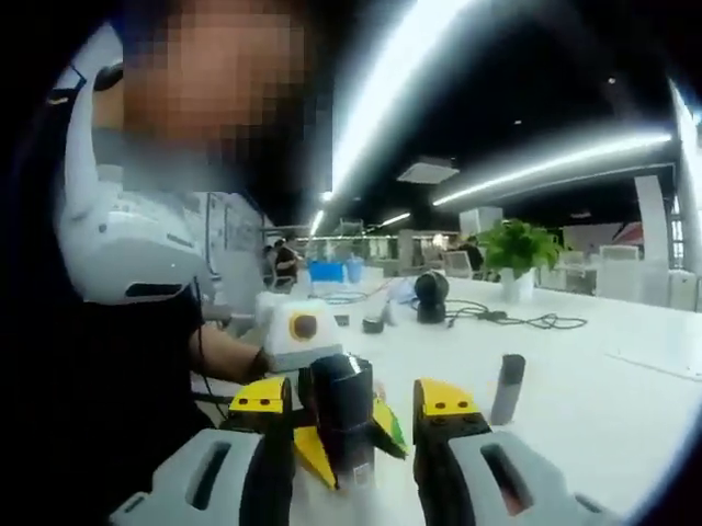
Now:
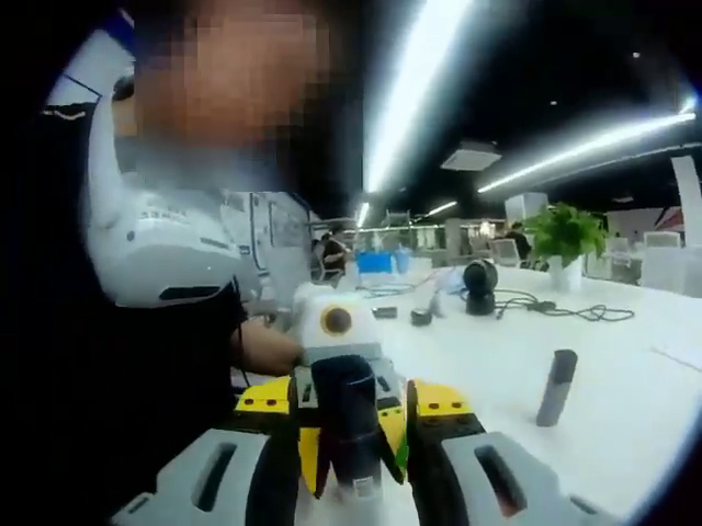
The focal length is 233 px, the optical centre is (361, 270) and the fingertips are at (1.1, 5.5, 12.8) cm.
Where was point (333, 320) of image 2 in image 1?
[301, 326]
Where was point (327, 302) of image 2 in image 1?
[294, 309]
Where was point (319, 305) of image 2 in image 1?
[287, 311]
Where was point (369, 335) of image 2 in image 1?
[333, 341]
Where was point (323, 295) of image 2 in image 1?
[290, 302]
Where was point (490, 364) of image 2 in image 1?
[442, 369]
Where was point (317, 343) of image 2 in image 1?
[285, 349]
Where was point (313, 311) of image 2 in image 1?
[281, 318]
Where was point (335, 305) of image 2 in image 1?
[301, 311]
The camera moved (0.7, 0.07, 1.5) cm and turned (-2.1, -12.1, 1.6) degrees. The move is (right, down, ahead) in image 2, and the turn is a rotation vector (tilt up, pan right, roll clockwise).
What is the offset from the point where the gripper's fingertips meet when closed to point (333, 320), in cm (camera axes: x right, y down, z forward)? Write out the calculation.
In image 1: (301, 326)
Lens distortion: too large to triangulate
Estimated depth ~ 20.4 cm
Right of the camera = (x - centre x) * depth / focal length = (333 - 361) * 20.4 / 233 = -2.5 cm
Down from the camera = (y - centre y) * depth / focal length = (320 - 270) * 20.4 / 233 = 4.4 cm
Offset = (right, down, depth) - fingertips = (-2.5, 4.4, 20.4) - (1.1, 5.5, 12.8) = (-3.6, -1.1, 7.6) cm
If I closed now, would that point be between the fingertips? no
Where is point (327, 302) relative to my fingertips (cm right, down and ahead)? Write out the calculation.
In image 1: (294, 309)
Lens distortion: too large to triangulate
Estimated depth ~ 20.5 cm
Right of the camera = (x - centre x) * depth / focal length = (327 - 361) * 20.5 / 233 = -3.0 cm
Down from the camera = (y - centre y) * depth / focal length = (302 - 270) * 20.5 / 233 = 2.8 cm
Offset = (right, down, depth) - fingertips = (-3.0, 2.8, 20.5) - (1.1, 5.5, 12.8) = (-4.1, -2.7, 7.7) cm
If I closed now, would that point be between the fingertips? no
